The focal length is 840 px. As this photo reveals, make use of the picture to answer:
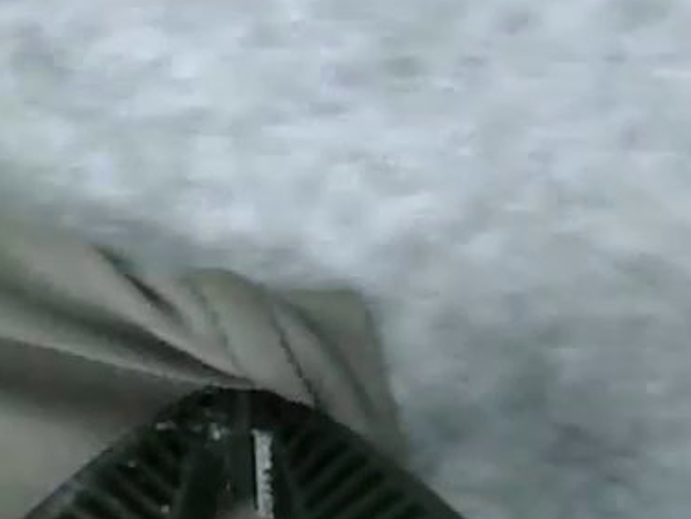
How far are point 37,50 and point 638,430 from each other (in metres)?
0.095

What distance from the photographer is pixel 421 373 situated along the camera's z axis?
0.118 metres

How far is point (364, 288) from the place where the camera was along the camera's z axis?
113 millimetres

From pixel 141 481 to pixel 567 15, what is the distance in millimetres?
77

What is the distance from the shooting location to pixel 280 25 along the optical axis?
99 millimetres

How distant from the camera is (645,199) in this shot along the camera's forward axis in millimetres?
108

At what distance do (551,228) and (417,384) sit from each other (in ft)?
0.093

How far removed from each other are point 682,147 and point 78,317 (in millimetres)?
82

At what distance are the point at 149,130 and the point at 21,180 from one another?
1.8 centimetres

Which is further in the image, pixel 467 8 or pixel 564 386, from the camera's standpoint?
pixel 564 386

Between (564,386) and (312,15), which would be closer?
(312,15)

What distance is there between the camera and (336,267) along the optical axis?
11.2cm

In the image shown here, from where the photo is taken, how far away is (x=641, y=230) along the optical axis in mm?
110

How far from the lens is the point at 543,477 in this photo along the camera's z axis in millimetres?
125

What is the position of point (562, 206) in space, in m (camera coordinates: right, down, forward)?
(0.027, -0.007, 0.109)

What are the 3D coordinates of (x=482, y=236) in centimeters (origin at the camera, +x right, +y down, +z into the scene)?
(1.8, -0.3, 11.0)

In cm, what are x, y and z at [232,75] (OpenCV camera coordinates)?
(-1.4, -2.2, 10.1)

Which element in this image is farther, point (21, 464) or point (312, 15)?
point (21, 464)

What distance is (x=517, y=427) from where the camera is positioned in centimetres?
12.2

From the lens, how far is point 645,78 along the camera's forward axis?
10.2 cm
